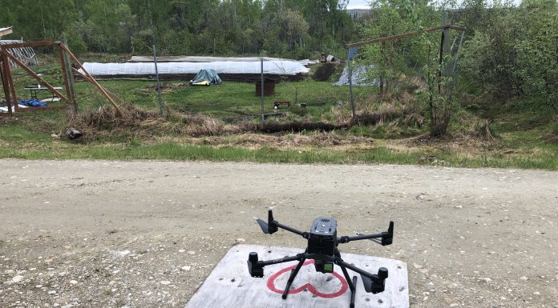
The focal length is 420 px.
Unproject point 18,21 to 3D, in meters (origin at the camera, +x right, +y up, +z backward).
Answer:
(-22.80, 11.67, -37.03)

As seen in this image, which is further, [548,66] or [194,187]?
[548,66]

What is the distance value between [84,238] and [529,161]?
655 cm

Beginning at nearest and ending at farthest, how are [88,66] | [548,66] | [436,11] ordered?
[548,66]
[436,11]
[88,66]

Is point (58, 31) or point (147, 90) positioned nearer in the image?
point (147, 90)

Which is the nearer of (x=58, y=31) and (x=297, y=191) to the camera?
(x=297, y=191)

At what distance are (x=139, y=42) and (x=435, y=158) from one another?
109ft

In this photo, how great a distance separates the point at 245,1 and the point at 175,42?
11458 millimetres

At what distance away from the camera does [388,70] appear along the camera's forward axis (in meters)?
11.7

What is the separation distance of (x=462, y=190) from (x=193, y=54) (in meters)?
36.7

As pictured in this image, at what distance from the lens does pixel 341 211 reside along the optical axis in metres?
4.84

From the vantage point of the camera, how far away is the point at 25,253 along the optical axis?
3.97 metres

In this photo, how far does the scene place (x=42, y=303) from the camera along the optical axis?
3.16m

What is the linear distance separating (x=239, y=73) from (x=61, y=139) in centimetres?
1729

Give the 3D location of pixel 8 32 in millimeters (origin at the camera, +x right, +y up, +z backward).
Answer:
(-9492, 4275, -14820)

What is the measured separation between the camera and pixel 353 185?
5793mm

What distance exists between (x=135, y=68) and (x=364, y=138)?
2163 centimetres

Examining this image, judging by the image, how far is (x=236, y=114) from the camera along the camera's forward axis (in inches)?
574

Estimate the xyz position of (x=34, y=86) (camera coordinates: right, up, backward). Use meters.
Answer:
(-11.87, 3.30, -20.47)

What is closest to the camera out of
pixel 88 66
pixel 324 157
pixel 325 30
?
pixel 324 157

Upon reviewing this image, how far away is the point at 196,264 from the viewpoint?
12.3ft

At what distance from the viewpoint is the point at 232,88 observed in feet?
72.6

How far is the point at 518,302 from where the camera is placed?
3.11 metres
